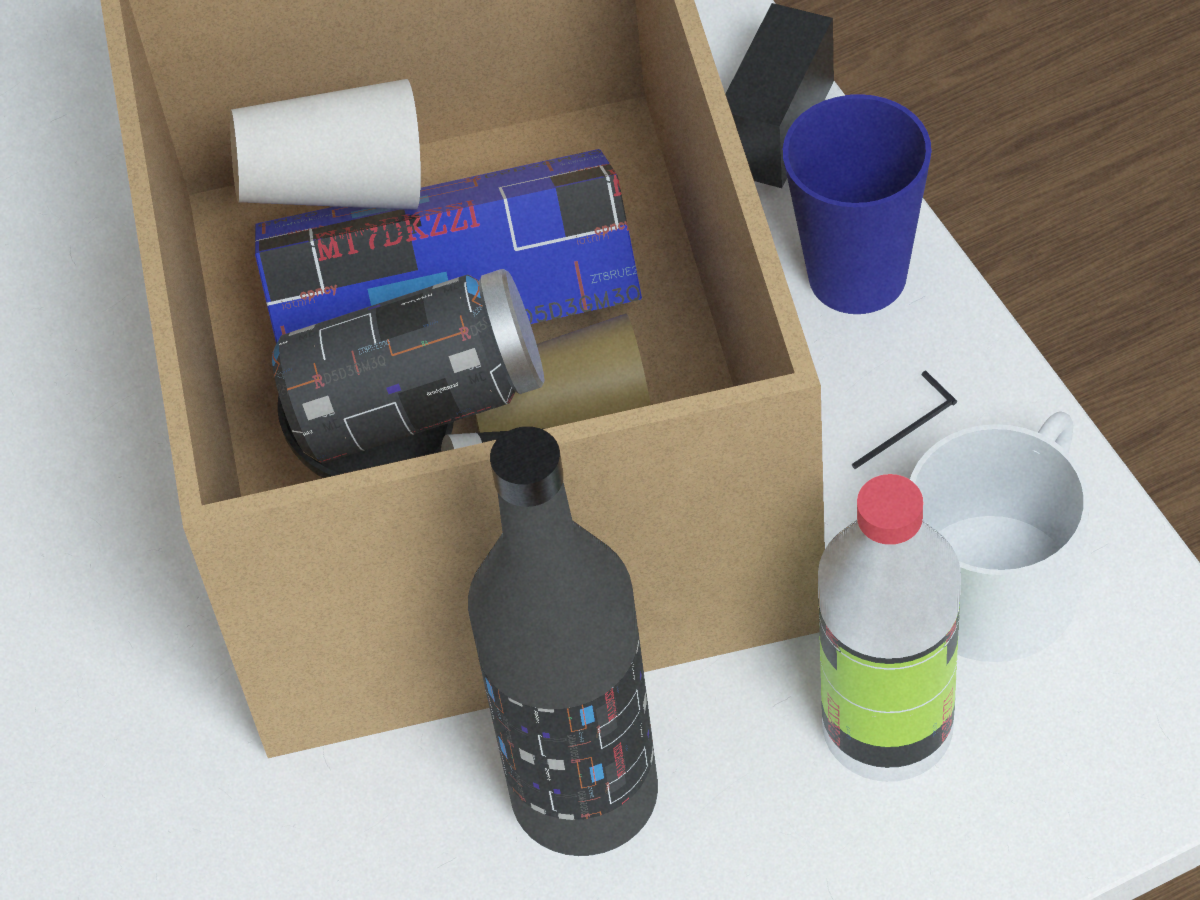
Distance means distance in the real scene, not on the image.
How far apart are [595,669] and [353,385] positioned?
22.1cm

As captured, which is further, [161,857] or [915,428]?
[915,428]

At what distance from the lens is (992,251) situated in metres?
2.708

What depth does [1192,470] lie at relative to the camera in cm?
254.7

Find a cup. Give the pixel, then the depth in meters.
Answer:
(330, 149), 1.500 meters

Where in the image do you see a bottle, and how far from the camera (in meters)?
(561, 662), 1.264 meters

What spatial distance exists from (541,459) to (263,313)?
1.565ft

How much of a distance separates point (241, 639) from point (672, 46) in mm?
397

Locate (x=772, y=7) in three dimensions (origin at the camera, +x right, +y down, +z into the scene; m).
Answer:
(0.102, -0.262, 1.663)

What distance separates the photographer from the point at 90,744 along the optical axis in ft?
4.847

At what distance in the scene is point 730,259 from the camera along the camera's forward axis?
1.456 m

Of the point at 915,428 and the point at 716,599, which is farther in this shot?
the point at 915,428

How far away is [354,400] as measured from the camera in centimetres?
140.8

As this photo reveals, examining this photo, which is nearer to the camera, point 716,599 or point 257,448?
point 716,599

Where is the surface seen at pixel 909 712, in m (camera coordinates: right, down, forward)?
(0.151, 0.128, 1.371)

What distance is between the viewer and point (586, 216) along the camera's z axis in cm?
153.5

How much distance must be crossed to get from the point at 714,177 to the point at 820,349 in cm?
17.6

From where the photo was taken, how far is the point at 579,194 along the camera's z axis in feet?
5.024

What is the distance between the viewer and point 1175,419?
8.466 feet
